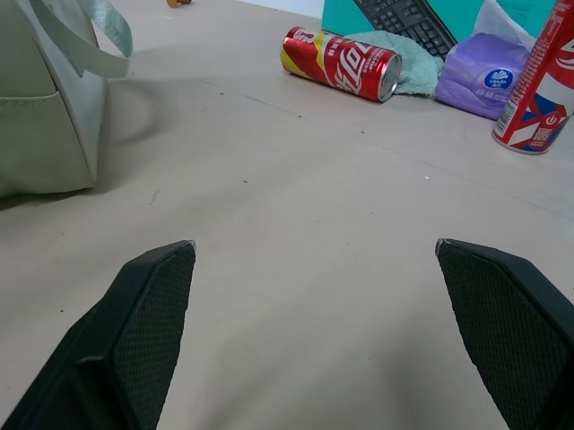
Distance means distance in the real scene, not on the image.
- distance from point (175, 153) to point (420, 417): 0.257 m
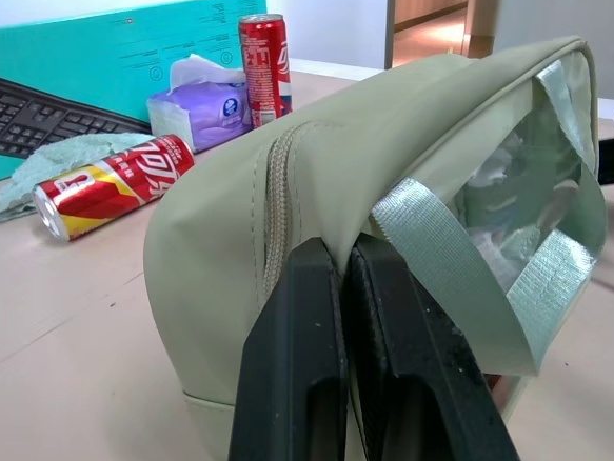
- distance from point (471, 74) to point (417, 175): 0.045 m
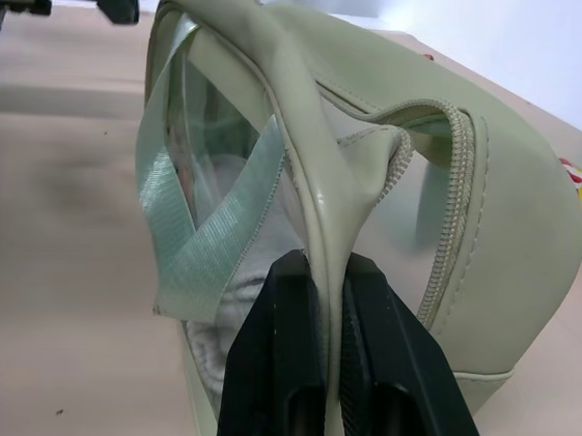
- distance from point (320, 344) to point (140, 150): 0.162 m
